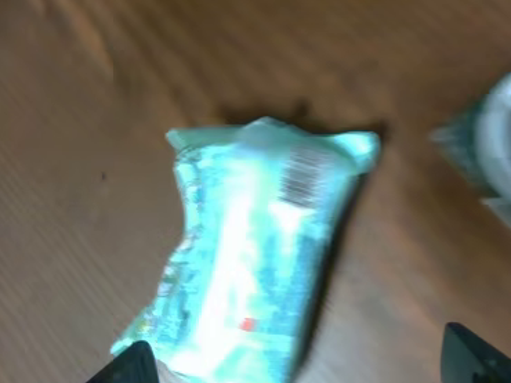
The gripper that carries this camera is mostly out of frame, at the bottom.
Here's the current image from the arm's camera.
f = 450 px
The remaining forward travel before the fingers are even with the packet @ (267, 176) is 84 mm.
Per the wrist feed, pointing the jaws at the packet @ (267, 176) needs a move up.
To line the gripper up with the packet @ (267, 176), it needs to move 7 mm left.
